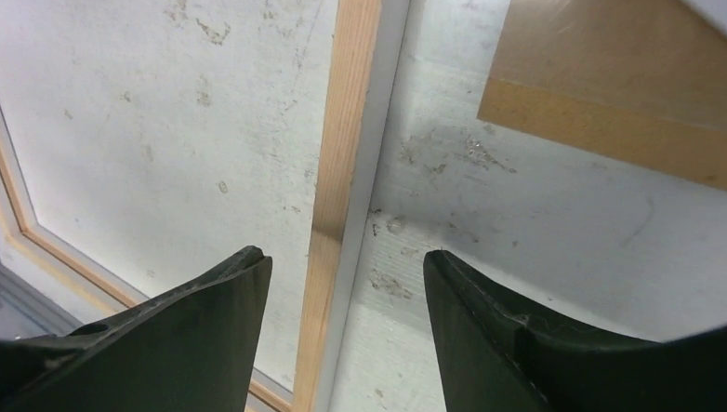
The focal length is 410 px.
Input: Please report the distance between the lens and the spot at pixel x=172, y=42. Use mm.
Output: It's 188 mm away.
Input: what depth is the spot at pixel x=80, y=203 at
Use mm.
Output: About 301 mm from the camera.
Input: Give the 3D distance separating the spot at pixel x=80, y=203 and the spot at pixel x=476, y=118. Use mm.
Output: 306 mm or so.
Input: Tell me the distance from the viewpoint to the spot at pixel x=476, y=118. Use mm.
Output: It's roughly 131 mm from the lens.
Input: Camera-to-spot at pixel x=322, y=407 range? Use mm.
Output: 241 mm or so.
